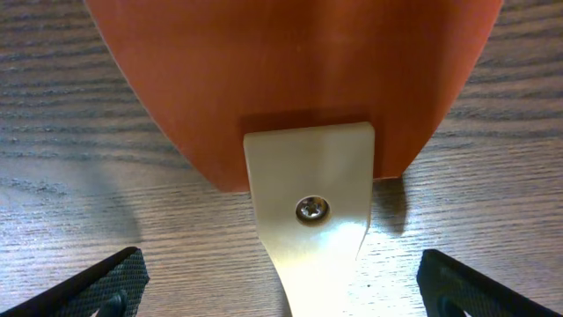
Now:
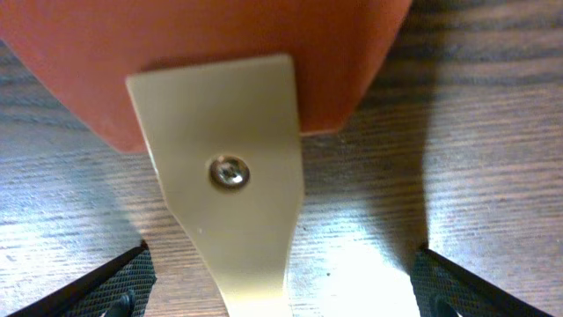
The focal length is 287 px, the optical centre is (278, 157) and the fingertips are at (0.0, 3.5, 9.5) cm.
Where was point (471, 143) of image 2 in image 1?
[492, 180]
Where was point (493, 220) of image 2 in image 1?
[506, 240]
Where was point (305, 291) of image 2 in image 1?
[349, 300]
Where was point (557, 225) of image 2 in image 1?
[556, 244]
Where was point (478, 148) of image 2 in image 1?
[498, 184]
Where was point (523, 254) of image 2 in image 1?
[529, 267]
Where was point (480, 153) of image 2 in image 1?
[499, 188]
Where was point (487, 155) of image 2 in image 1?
[504, 189]
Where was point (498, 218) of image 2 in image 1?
[510, 239]
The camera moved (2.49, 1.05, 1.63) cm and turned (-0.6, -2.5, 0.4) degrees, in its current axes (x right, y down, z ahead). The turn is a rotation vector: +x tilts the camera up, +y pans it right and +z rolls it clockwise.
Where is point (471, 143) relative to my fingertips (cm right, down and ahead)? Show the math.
Same point in image 1: (492, 180)
Lens distortion: small
Without the rotation = (492, 180) rotated by (0.6, 2.5, -0.4) degrees = (512, 176)
Disparity in x = 512 - 471 = 41 px
Pixels from centre = 512 - 278 = 234 px
Depth = (focal length · move right - pixels from centre · move ahead) / disparity = (287 · 2.49 - 234 · 1.63) / 41 = (714.63 - 381.42) / 41 = 333.21 / 41 = 8.1 cm
Right of the camera = (x - centre x) · depth / focal length = (471 - 278) · 8.1 / 287 = 5.4 cm
Down from the camera = (y - centre y) · depth / focal length = (143 - 157) · 8.1 / 287 = -0.4 cm
Offset = (right, down, depth) - fingertips = (5.4, -0.4, 8.1) - (0.0, 3.5, 9.5) = (5.4, -3.9, -1.4) cm
Between the fingers? no
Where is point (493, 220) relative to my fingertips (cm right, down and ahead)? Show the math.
Same point in image 1: (506, 240)
Lens distortion: small
Without the rotation = (506, 240) rotated by (0.6, 2.5, -0.4) degrees = (527, 238)
Disparity in x = 527 - 493 = 34 px
Pixels from centre = 527 - 278 = 249 px
Depth = (focal length · move right - pixels from centre · move ahead) / disparity = (287 · 2.49 - 249 · 1.63) / 34 = (714.63 - 405.87) / 34 = 308.76 / 34 = 9.1 cm
Right of the camera = (x - centre x) · depth / focal length = (493 - 278) · 9.1 / 287 = 6.8 cm
Down from the camera = (y - centre y) · depth / focal length = (220 - 157) · 9.1 / 287 = 2.0 cm
Offset = (right, down, depth) - fingertips = (6.8, 2.0, 9.1) - (0.0, 3.5, 9.5) = (6.8, -1.5, -0.4) cm
Between the fingers? no
